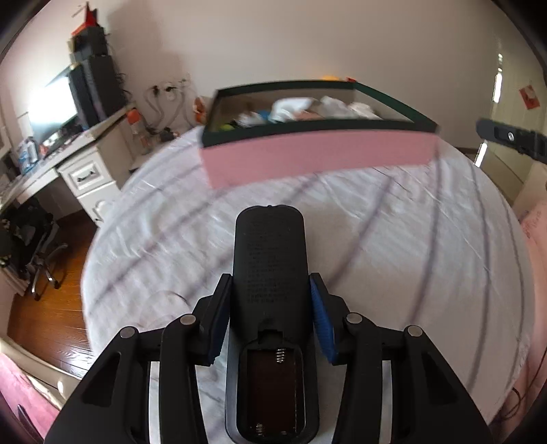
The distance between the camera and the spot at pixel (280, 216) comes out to 13.1 centimeters.
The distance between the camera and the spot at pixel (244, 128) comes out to 16.5 centimeters.
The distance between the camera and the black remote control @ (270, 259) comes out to 11.1 centimeters.
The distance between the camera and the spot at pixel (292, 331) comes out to 8.5 centimeters.
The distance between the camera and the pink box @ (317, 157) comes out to 19.1 centimeters.
